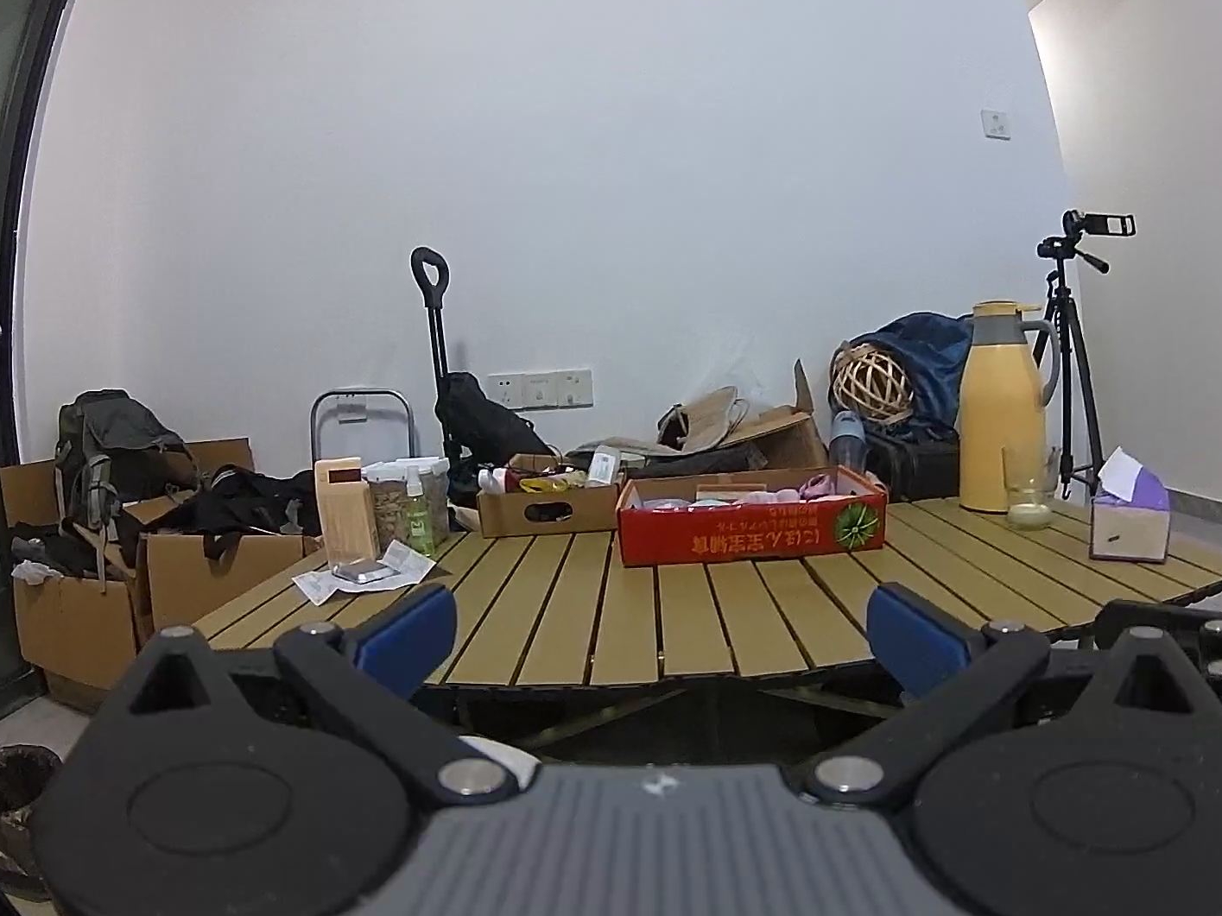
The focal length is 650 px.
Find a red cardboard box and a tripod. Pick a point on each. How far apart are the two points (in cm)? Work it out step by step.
Red cardboard box: at (794, 530), depth ≈ 75.0 cm
Tripod: at (1072, 335), depth ≈ 124.4 cm
Difference in the image plane ≈ 84.0 cm
Depth difference = 124.4 − 75.0 = 49.4 cm
Distance = √(difference in the image plane² + depth difference²) = √(84.0² + 49.4²) = 97.4 cm
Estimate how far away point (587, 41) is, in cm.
143.5
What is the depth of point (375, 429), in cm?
150.4
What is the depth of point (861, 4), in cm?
143.9
